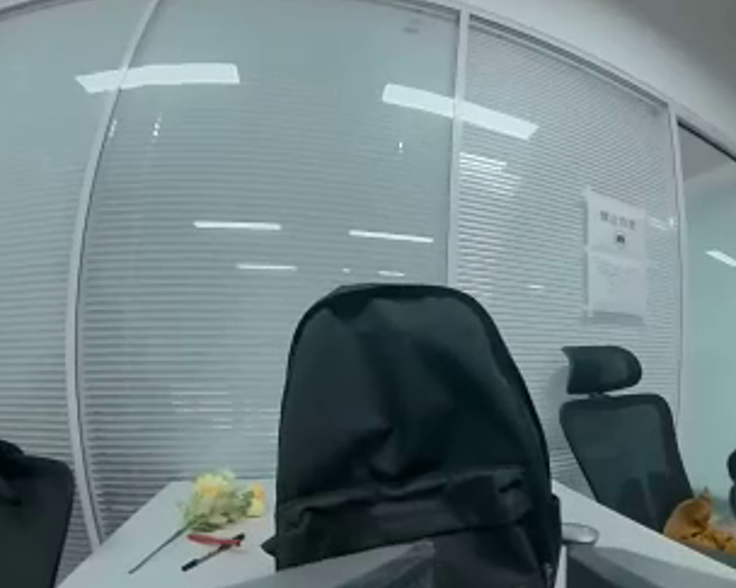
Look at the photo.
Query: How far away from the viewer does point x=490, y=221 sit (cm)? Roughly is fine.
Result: 115 centimeters.
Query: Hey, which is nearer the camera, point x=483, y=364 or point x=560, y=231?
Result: Point x=483, y=364.
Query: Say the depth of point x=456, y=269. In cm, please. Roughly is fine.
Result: 111 centimeters.
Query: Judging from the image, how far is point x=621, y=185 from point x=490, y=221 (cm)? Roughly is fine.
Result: 65 centimeters.
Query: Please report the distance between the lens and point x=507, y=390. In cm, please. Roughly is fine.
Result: 31 centimeters.
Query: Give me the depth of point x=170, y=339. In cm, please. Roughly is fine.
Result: 101 centimeters.
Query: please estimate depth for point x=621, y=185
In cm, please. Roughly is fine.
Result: 125 centimeters.
